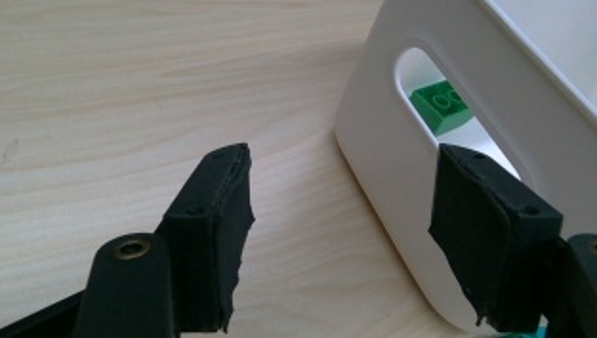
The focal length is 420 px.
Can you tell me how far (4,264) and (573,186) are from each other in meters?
0.24

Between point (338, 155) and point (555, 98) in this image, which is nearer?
point (555, 98)

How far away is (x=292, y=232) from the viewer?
0.792ft

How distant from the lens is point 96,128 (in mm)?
247

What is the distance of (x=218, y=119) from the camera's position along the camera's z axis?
0.892 feet

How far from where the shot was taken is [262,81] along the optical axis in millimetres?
300

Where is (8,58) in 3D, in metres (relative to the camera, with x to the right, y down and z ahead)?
(-0.181, -0.069, 0.259)

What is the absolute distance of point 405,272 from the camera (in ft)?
0.80

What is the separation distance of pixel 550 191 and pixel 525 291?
0.277 feet

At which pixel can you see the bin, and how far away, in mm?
[437,33], 166 mm

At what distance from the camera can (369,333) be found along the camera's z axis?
8.69 inches

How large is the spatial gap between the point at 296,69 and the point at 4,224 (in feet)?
0.68

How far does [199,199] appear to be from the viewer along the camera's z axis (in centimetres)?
8.0

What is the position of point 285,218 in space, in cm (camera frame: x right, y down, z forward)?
(-0.8, 2.9, 24.5)

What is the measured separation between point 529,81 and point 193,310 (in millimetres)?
125

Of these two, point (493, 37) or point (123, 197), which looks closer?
point (493, 37)

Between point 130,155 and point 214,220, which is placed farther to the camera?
point 130,155

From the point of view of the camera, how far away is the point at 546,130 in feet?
0.44
